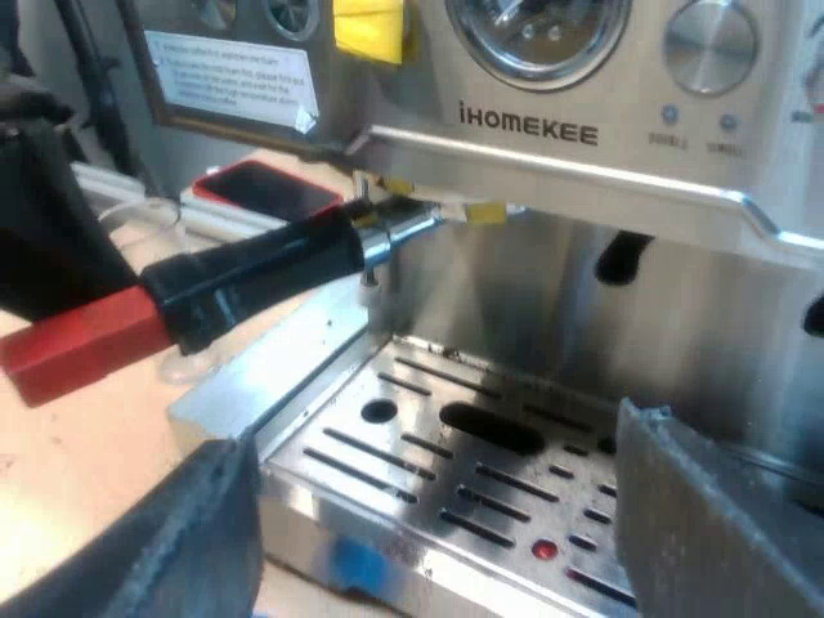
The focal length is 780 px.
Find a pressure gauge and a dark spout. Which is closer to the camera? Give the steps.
Pressure gauge: at (534, 32), depth ≈ 19.1 cm
Dark spout: at (618, 258), depth ≈ 26.7 cm
Compare the depths: 19.1 < 26.7
Answer: pressure gauge
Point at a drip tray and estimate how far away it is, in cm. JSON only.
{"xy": [425, 515], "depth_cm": 34.7}
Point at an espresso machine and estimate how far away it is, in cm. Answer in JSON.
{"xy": [541, 142], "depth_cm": 20.5}
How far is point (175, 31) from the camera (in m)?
0.258
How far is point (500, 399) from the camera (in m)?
0.404
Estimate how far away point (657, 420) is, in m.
0.110
